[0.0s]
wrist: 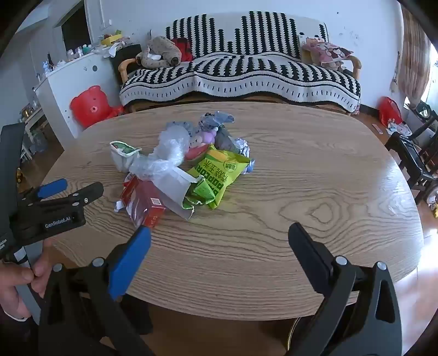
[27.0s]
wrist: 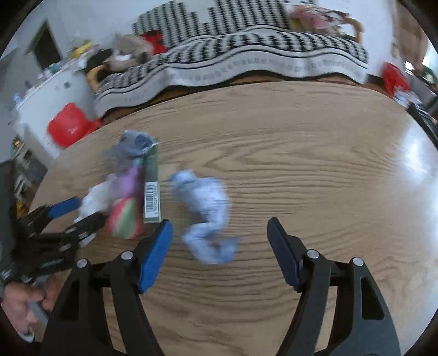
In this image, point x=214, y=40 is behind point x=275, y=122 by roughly 435 mm.
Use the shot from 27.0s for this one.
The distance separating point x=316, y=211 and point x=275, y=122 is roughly 136 mm.
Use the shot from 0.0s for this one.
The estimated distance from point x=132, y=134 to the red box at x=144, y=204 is 319 mm.
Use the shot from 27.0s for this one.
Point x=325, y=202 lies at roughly 136 mm from the camera.
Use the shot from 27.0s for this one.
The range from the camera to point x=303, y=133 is 191 mm.
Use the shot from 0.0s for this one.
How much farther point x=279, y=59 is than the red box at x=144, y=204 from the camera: 735 mm.
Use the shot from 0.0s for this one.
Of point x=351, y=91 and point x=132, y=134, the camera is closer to point x=132, y=134.
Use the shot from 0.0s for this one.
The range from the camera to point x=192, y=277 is 189 mm.
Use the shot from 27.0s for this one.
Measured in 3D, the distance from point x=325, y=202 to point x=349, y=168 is 57 mm.
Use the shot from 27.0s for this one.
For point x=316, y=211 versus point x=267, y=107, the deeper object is point x=267, y=107.
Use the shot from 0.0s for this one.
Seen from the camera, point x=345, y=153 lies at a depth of 309 mm.
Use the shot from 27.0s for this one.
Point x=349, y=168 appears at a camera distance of 146 mm.
